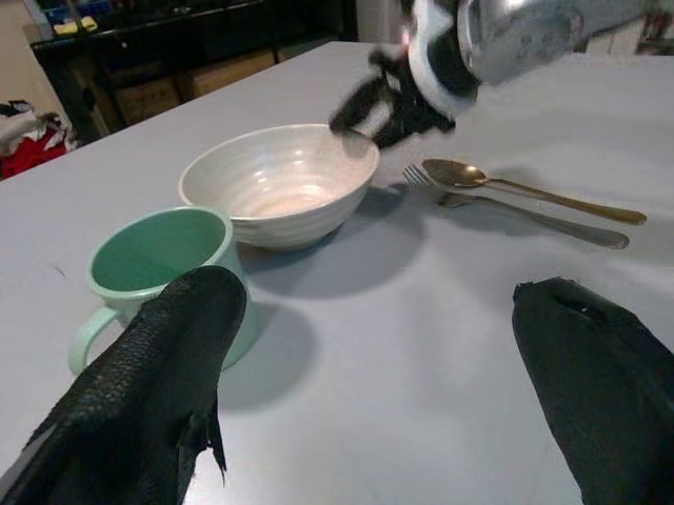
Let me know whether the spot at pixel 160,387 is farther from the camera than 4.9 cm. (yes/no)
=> Yes.
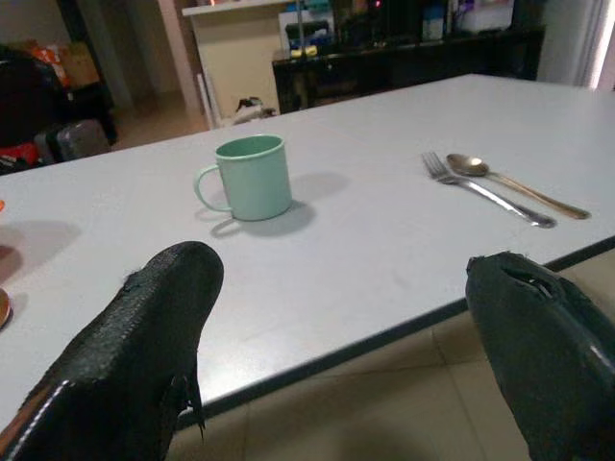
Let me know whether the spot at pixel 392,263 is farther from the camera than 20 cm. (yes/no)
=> Yes.
